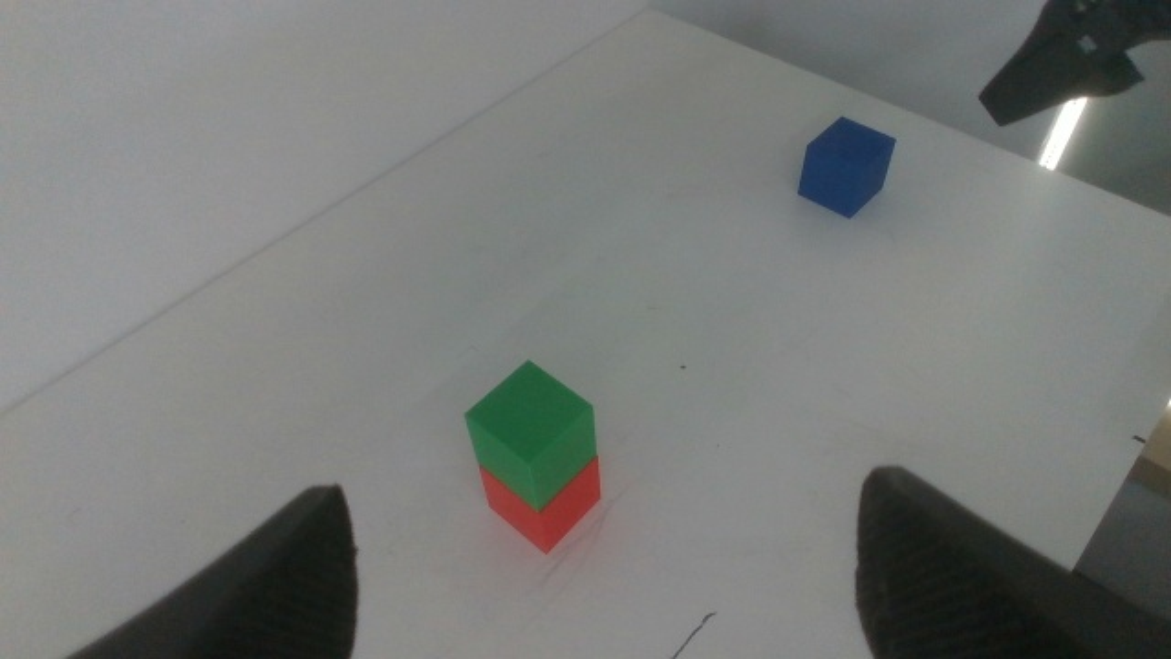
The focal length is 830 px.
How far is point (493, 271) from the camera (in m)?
0.71
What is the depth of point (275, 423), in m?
0.62
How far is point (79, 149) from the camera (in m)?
0.55
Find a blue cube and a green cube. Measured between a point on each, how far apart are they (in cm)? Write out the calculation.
Blue cube: pixel (848, 154), depth ≈ 65.9 cm
Green cube: pixel (531, 421), depth ≈ 44.6 cm
Gap across the image ≈ 30.3 cm
Depth gap = 65.9 - 44.6 = 21.3 cm
Distance = √(gap across the image² + depth gap²) = √(30.3² + 21.3²) = 37.0 cm
